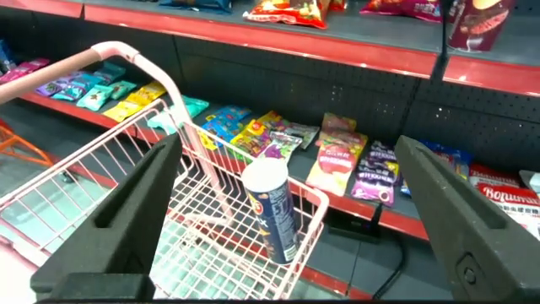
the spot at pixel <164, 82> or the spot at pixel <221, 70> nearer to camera the spot at pixel <164, 82>
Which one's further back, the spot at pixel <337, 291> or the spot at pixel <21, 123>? the spot at pixel <21, 123>
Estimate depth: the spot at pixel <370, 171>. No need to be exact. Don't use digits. seventy-nine centimetres
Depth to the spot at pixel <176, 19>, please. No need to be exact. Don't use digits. sixty-three centimetres
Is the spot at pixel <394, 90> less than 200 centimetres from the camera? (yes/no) yes
